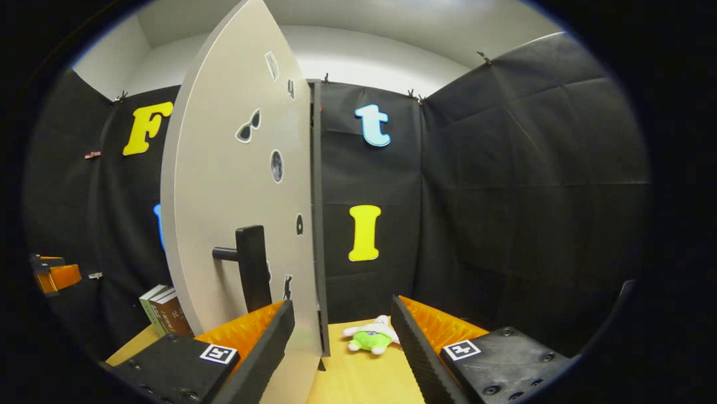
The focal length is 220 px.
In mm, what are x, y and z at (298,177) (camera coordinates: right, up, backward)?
(-101, 47, -346)

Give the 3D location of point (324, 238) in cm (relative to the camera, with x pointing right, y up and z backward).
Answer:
(-14.7, -18.6, -92.2)

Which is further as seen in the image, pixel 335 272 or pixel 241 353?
pixel 335 272

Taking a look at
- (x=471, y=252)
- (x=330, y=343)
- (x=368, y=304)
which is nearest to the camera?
(x=330, y=343)

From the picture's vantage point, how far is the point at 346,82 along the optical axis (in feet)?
3.163

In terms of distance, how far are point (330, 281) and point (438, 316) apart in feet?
2.977

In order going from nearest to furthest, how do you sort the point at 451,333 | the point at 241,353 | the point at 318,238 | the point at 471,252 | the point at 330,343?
the point at 241,353, the point at 451,333, the point at 318,238, the point at 330,343, the point at 471,252

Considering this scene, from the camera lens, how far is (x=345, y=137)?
0.943 metres

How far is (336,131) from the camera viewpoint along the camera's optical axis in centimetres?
92.7

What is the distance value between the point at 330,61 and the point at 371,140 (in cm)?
61.8

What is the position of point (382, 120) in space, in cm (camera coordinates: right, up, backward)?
(13.0, 46.5, -100.5)

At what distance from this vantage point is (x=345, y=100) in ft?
3.100

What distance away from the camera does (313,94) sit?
0.415m

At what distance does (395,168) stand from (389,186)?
10.8 cm

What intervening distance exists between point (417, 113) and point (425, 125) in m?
0.107

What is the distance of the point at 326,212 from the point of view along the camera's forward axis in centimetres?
92.3

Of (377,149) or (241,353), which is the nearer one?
(241,353)

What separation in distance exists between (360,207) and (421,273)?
52.2 cm

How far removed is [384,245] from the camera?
1018 mm

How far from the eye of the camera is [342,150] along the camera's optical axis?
939mm

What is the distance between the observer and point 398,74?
1.102m

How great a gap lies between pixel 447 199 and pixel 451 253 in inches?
11.17

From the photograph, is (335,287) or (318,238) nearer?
(318,238)
